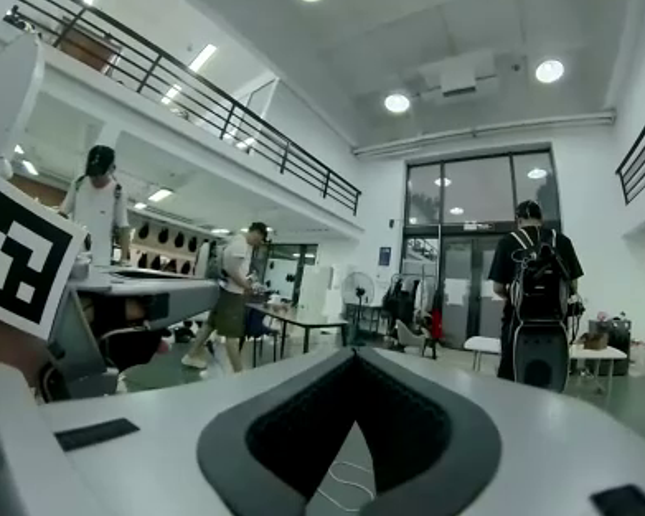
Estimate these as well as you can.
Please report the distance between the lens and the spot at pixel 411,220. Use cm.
~565.2 centimetres.
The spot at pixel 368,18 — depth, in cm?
~326.2 centimetres.
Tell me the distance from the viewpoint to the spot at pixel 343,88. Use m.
~5.093 metres.
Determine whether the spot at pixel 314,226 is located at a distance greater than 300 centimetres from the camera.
Yep.
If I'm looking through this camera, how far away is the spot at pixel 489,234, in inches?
~177.0 inches.
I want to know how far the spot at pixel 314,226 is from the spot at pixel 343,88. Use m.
~3.431 metres.
